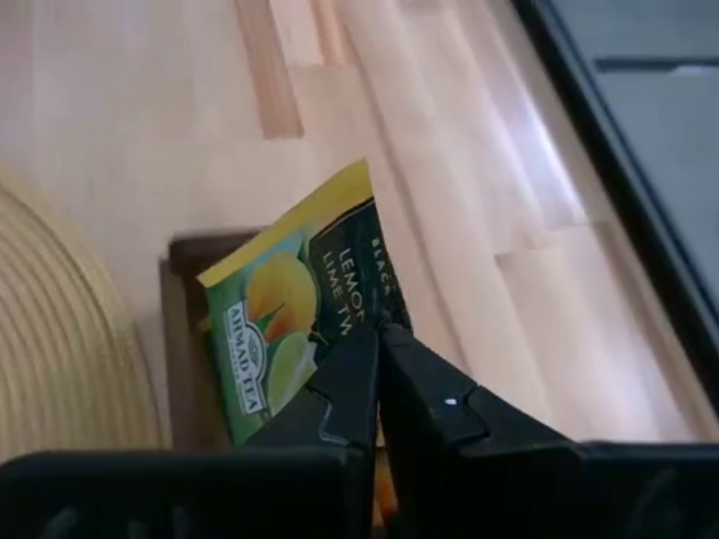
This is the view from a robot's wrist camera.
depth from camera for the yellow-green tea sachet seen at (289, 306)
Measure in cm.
about 13.0 centimetres

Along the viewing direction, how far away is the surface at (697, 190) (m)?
about 1.602 metres

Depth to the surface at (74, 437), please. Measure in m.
about 0.182 metres

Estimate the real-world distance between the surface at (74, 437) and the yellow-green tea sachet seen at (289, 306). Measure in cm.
about 11.9 centimetres

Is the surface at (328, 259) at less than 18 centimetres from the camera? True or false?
true

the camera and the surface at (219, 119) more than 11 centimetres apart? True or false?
true

